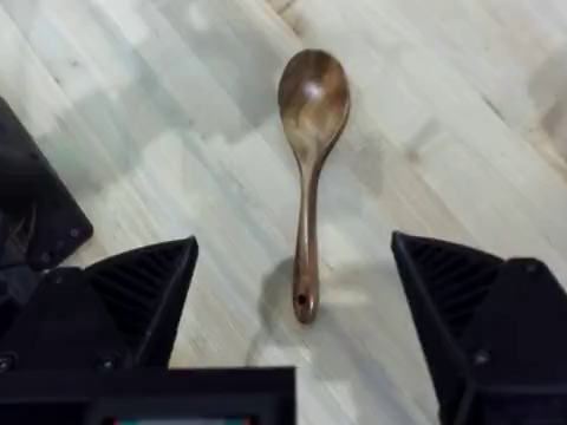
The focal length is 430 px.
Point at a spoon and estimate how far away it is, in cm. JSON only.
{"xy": [313, 89], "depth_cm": 41.3}
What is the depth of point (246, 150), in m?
0.43
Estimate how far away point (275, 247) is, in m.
0.42
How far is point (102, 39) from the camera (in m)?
0.47
